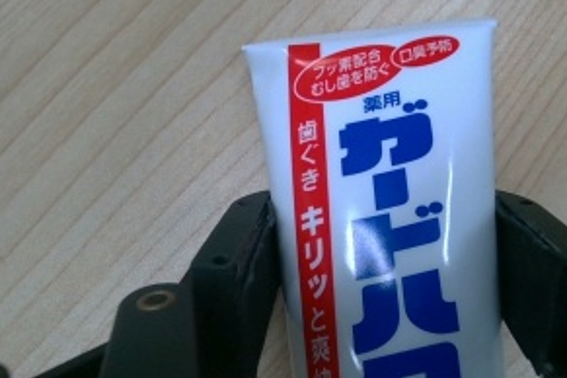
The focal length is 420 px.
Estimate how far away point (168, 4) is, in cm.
11.6
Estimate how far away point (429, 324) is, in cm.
7.8
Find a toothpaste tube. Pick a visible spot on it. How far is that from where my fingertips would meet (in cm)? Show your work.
Where the fingertips would meet: pixel (371, 227), depth: about 11.4 cm
Toothpaste tube: pixel (373, 96), depth: about 9.3 cm
Forward = object depth - fingertip depth = 9.3 - 11.4 = -2.1 cm
Right of the fingertips: about -0.1 cm
Down from the fingertips: about -3.0 cm
Distance = sqrt(forward^2 + right^2 + down^2) = sqrt((-2.1)^2 + (-0.1)^2 + (-3.0)^2) = 3.7 cm
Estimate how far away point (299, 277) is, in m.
0.08
